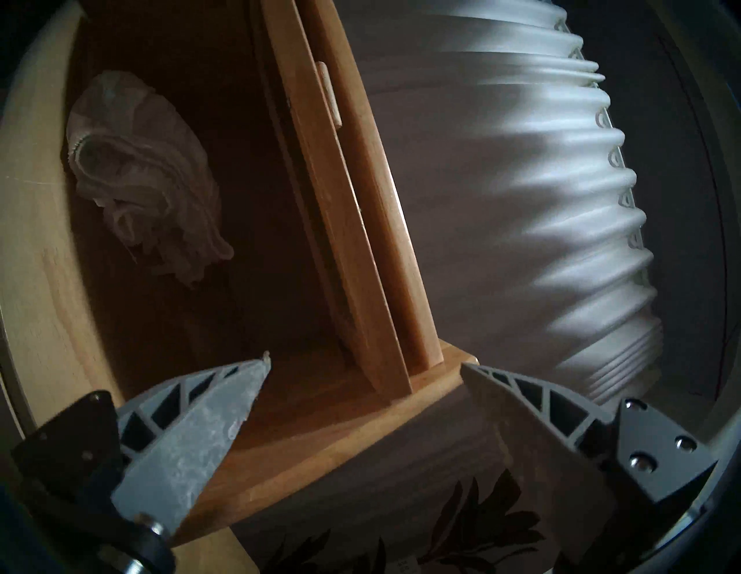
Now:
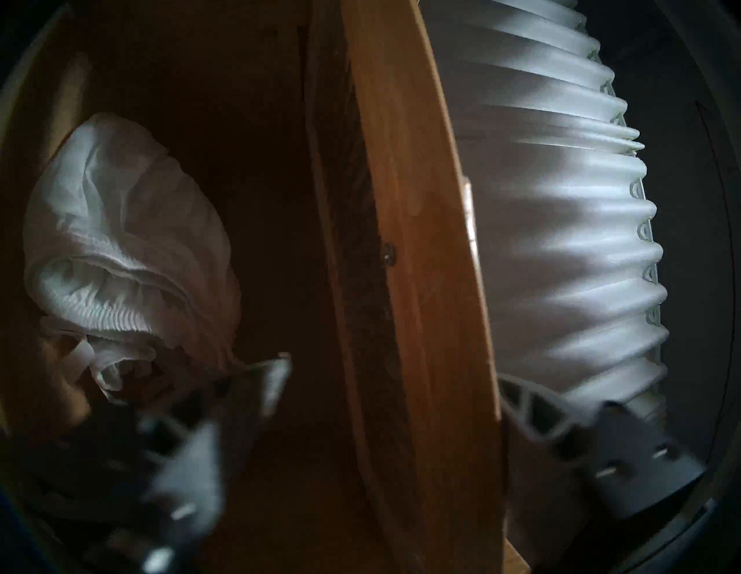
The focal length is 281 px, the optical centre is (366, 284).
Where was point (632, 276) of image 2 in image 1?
[608, 202]
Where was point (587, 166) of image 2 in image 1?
[548, 100]
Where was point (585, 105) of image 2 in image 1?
[541, 43]
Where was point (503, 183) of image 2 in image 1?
[468, 125]
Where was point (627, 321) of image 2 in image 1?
[609, 246]
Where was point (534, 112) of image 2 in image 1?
[491, 54]
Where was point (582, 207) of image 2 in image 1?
[549, 139]
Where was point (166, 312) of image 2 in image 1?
[164, 180]
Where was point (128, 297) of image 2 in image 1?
[139, 169]
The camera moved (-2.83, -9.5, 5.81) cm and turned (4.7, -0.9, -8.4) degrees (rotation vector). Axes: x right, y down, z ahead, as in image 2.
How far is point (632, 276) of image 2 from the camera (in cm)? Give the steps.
In image 1: (608, 202)
Lens distortion: too large to triangulate
Estimated depth ≈ 130.8 cm
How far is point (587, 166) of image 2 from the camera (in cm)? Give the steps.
In image 1: (548, 100)
Lens distortion: too large to triangulate
Estimated depth ≈ 118.6 cm
